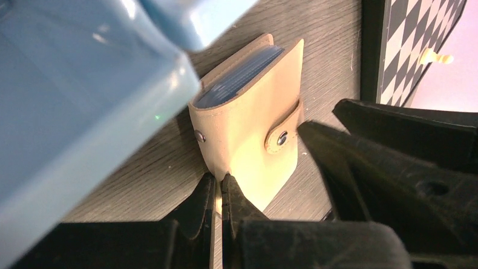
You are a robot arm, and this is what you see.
the card holder seen at (245, 127) lateral displacement from the fingertips (meters; positive means right): 0.015
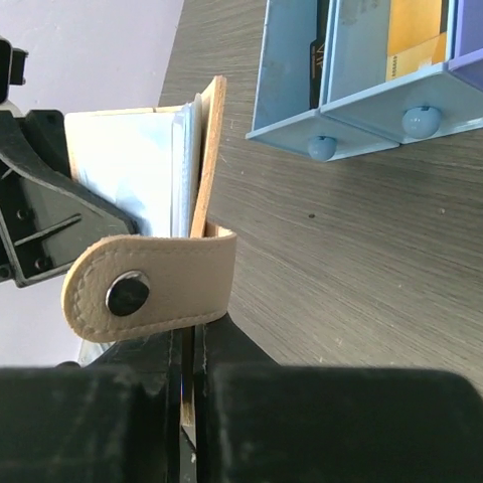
the card holder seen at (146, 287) lateral displacement from the fingertips (meters; count right as positive): -0.007
